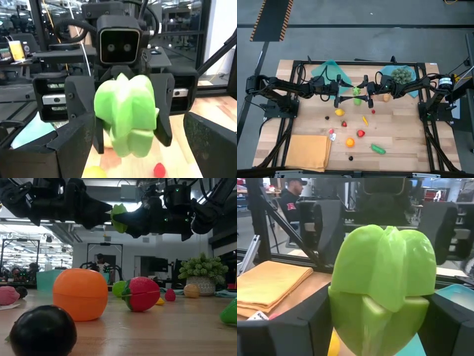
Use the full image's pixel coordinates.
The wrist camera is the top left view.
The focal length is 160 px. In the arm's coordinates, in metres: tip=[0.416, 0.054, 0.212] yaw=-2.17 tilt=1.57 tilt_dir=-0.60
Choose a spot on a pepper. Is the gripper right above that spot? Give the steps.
Pepper: at (125, 113)
Spot straight below the gripper: (140, 118)
Offset right in the image: about -0.010 m
Offset up in the image: about -0.001 m
Image right, in the arm's axes = (cos(yaw), sin(yaw)) = (cos(-2.17), sin(-2.17)) = (-0.564, -0.826)
Image up, in the arm's axes = (-sin(yaw), cos(yaw)) = (0.826, -0.564)
Move = offset right * image right + offset up * image up = -0.010 * (-0.564, -0.826) + (-0.001) * (0.826, -0.564) = (0.005, 0.009) m
Target = tip + move = (0.416, 0.054) + (0.005, 0.009) = (0.421, 0.063) m
Length of the move = sqrt(0.005^2 + 0.009^2) = 0.010 m
Lined up (within 0.02 m)? 0.010 < 0.02, so yes
